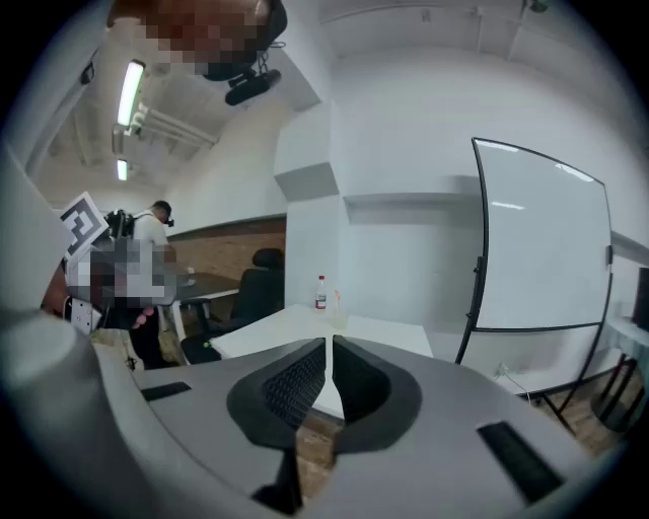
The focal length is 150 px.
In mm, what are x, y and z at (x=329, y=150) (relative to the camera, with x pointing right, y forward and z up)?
(19, 700, 574)

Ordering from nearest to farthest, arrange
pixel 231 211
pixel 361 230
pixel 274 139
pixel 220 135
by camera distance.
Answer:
pixel 361 230 → pixel 274 139 → pixel 231 211 → pixel 220 135

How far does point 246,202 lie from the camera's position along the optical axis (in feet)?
4.07

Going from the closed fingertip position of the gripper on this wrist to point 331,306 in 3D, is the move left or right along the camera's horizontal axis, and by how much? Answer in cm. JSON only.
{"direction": "right", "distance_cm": 4.0}

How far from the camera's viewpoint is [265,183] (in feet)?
3.76

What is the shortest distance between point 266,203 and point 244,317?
0.93m

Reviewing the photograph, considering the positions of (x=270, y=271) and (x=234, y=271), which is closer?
(x=270, y=271)

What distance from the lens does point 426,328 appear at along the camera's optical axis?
0.80 metres

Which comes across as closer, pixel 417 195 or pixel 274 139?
pixel 417 195

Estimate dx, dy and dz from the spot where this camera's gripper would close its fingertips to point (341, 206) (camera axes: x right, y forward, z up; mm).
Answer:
(100, 755, 367)

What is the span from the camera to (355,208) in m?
0.97

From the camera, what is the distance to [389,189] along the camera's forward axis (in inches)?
29.50

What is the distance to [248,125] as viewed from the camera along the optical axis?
49.25 inches

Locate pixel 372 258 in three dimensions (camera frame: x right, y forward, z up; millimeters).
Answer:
(300, 942, 6)

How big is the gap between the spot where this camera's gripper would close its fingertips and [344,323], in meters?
0.58

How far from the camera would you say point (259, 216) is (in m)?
1.19

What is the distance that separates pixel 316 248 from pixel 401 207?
580 millimetres

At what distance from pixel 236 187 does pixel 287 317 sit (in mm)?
1343

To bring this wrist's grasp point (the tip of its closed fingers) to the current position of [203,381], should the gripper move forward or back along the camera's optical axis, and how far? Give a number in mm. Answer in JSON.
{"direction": "back", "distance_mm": 64}

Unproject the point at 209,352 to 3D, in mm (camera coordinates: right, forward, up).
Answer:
(-727, 734, -580)

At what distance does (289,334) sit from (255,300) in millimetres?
646

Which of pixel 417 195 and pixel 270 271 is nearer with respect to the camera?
pixel 417 195

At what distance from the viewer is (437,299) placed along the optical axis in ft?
2.55

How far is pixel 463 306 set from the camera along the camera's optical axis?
70.7 centimetres

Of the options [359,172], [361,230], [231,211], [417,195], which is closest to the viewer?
[417,195]

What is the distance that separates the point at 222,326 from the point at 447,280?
4.022 ft

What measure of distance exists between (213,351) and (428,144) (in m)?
1.78
